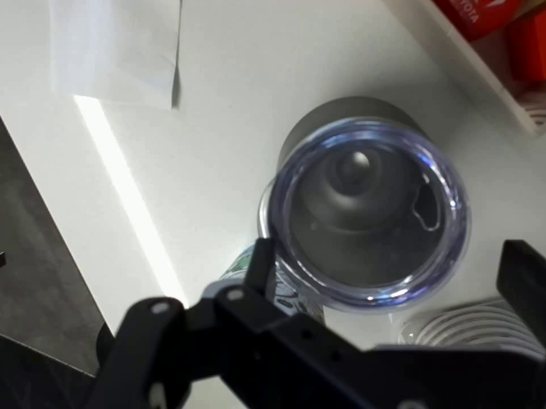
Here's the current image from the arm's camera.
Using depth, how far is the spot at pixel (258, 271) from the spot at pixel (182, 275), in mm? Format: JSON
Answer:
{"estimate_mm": 206}
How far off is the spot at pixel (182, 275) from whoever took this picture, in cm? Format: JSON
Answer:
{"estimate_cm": 32.3}
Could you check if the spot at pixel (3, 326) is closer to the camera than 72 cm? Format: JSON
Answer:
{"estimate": false}
